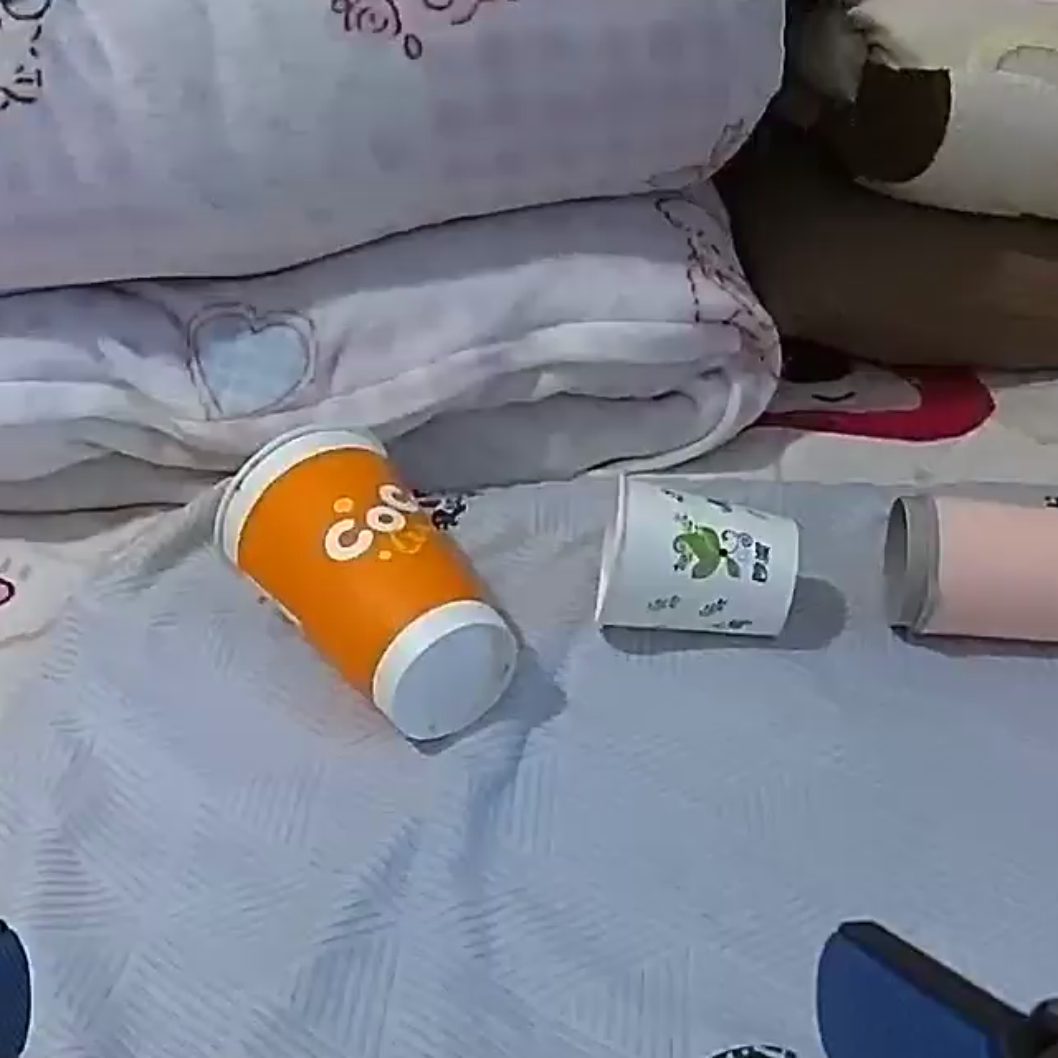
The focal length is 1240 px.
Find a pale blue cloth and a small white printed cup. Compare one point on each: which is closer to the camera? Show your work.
Pale blue cloth: pixel (397, 948), depth: about 42.3 cm
Small white printed cup: pixel (698, 579), depth: about 50.5 cm
Depths: 42.3 < 50.5
Answer: pale blue cloth
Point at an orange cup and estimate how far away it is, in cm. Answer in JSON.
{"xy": [372, 584], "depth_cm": 49.4}
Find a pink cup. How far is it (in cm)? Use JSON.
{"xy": [1012, 571], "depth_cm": 49.0}
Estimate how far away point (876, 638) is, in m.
0.531
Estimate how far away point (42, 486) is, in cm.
66.9
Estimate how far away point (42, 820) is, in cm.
48.1
